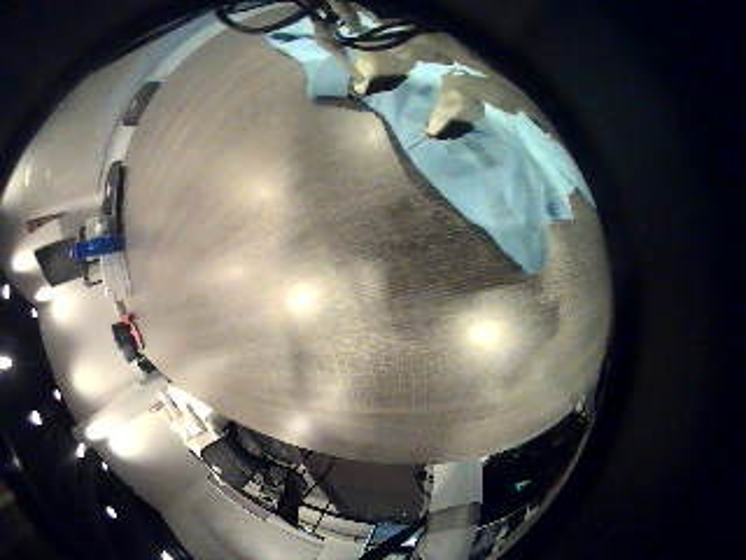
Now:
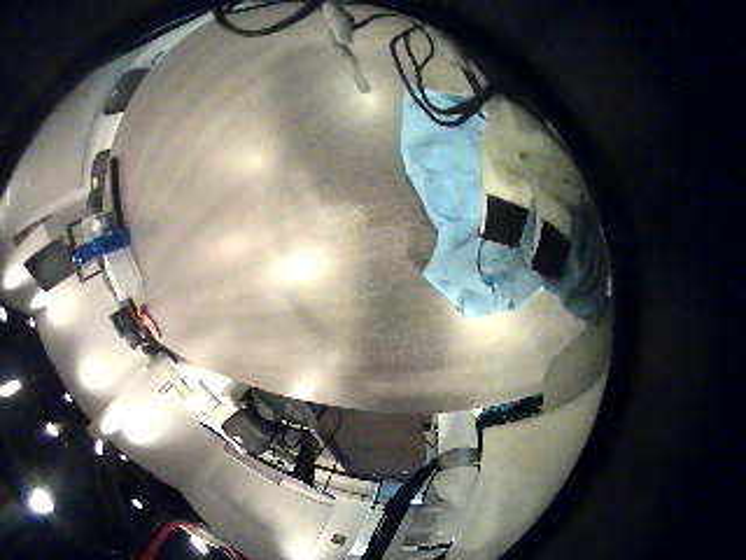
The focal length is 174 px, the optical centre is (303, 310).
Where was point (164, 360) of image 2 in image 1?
[156, 379]
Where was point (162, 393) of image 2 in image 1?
[152, 411]
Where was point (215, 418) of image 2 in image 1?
[199, 444]
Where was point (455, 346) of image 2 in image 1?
[452, 366]
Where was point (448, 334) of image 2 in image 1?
[438, 346]
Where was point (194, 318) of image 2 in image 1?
[163, 327]
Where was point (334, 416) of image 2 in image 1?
[327, 456]
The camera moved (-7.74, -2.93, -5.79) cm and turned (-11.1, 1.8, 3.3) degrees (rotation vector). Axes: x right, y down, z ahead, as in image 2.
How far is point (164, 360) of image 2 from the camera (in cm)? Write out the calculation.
Same point in image 1: (156, 379)
Lens distortion: too large to triangulate
Depth ≈ 352.6 cm
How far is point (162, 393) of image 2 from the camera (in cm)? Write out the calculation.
Same point in image 1: (152, 411)
Lens distortion: too large to triangulate
Depth ≈ 314.7 cm
